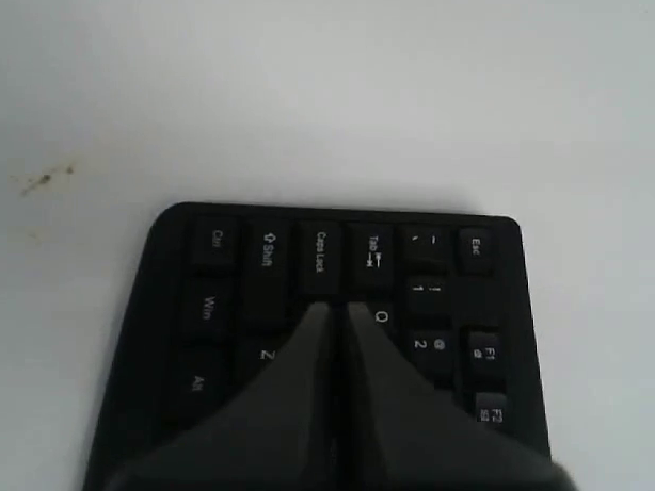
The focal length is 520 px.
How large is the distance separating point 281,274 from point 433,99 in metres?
0.12

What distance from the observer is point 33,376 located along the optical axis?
18.4cm

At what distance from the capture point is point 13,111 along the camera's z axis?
0.22m

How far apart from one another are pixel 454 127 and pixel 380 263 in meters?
0.09

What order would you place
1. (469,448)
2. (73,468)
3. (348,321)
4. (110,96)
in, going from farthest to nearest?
(110,96), (73,468), (348,321), (469,448)

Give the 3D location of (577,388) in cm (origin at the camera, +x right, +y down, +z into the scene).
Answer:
(9.3, 5.3, 20.0)

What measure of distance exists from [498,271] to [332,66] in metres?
0.12

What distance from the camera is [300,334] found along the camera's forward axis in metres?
0.10

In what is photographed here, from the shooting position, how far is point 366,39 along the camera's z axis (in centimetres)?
25.2

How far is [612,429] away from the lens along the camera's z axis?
0.20 m

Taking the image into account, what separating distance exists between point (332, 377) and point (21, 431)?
5.23 inches

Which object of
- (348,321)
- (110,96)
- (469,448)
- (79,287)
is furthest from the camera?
(110,96)

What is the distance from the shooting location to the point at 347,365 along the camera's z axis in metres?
0.09

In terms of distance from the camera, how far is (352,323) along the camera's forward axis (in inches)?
4.13

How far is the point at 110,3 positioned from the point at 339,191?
0.14 meters

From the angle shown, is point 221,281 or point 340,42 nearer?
point 221,281

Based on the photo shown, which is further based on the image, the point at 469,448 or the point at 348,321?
the point at 348,321

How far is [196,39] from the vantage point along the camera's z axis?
24.3 centimetres

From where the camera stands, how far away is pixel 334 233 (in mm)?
191

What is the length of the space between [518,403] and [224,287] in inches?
4.14

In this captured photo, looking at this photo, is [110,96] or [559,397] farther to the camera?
[110,96]

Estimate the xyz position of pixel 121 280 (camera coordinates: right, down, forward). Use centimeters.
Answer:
(-7.7, 1.3, 19.9)

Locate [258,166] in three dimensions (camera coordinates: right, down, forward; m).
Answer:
(-0.029, -0.034, 0.222)
